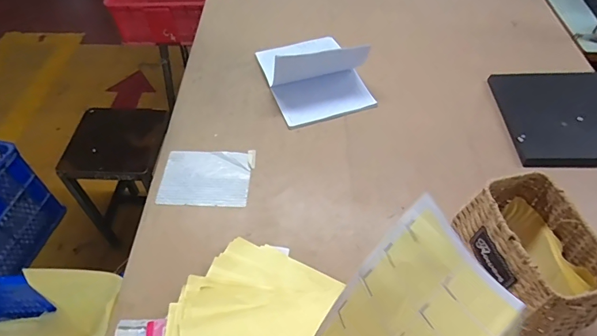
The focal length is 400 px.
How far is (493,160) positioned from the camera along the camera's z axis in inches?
37.47

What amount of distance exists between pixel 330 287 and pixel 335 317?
371 mm

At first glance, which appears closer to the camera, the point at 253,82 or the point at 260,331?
the point at 260,331

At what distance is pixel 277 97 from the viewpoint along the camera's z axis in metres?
1.066

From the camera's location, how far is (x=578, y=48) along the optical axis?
1.198 meters

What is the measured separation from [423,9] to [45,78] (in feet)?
6.159

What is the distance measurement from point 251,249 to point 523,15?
1.139 meters

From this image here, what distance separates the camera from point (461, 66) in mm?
1165

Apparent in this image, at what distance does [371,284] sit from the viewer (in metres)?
0.422

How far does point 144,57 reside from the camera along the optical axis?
7.250 feet

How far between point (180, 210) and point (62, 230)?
1090 mm

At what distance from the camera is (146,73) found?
7.075 ft

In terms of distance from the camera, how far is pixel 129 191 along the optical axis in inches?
65.46

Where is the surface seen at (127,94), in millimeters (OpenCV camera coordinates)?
(-876, -374, 2064)

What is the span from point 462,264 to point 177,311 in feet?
1.577

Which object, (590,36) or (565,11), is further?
(565,11)

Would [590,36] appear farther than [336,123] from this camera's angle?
Yes

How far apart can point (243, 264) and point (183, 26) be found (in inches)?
42.54

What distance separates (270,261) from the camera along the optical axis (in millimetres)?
785

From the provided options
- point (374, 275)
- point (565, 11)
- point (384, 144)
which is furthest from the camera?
point (565, 11)

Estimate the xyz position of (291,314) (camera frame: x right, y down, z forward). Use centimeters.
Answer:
(-1.3, 25.8, 71.2)

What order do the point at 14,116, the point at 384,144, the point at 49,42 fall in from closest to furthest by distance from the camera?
the point at 384,144, the point at 14,116, the point at 49,42

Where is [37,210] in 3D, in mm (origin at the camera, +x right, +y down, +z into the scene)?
(-990, 160, 1525)
